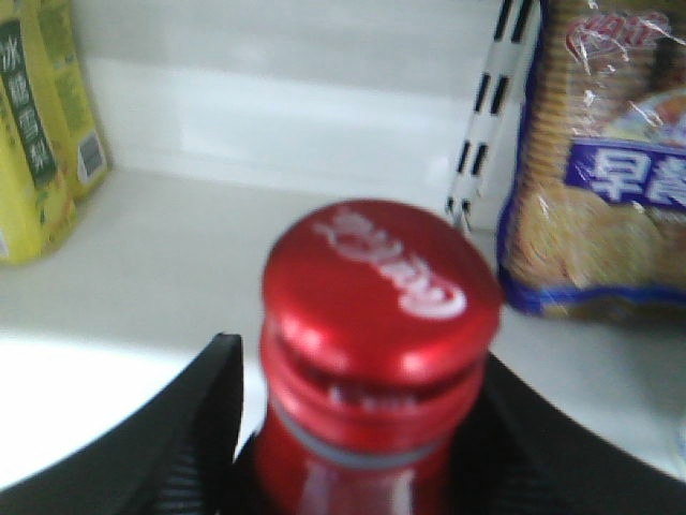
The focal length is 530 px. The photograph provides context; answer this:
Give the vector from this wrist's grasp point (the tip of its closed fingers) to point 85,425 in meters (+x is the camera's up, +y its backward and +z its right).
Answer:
(-0.058, -0.130, -0.121)

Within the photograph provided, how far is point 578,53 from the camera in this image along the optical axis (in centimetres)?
26.8

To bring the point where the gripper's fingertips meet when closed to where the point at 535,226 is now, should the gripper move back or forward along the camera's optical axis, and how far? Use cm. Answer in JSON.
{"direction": "forward", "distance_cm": 18.3}

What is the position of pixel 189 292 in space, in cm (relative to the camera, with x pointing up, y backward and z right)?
(-3.3, -32.8, -9.5)

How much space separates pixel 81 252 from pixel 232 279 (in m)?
0.100

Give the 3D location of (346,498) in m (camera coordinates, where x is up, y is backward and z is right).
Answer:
(-0.037, -0.077, 0.000)

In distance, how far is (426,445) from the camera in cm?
7.4

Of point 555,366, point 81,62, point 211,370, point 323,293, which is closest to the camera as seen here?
point 323,293

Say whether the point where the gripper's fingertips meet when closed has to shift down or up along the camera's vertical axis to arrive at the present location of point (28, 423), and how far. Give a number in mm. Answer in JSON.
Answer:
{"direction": "down", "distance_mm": 56}

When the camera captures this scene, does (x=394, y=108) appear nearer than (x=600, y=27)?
No

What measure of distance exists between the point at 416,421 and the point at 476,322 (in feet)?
0.050

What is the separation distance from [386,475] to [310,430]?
1.3 cm

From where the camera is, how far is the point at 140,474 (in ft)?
0.214

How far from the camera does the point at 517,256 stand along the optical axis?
315 mm

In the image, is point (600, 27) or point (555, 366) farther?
point (555, 366)

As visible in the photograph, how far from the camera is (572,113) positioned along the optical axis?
27.7cm

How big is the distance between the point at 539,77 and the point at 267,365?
0.841ft

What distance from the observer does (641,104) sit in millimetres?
270

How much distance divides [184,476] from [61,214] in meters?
0.315

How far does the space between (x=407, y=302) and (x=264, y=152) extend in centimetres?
35.6

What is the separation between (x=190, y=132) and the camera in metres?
0.406

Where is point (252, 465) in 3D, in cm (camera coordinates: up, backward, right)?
(-4.0, -9.3, -1.6)

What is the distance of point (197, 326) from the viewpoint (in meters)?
0.306

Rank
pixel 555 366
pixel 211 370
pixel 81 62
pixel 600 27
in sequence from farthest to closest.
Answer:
1. pixel 81 62
2. pixel 555 366
3. pixel 600 27
4. pixel 211 370

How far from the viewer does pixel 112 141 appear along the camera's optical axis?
16.23 inches

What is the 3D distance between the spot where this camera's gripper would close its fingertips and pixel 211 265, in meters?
0.246

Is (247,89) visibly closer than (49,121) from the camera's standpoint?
No
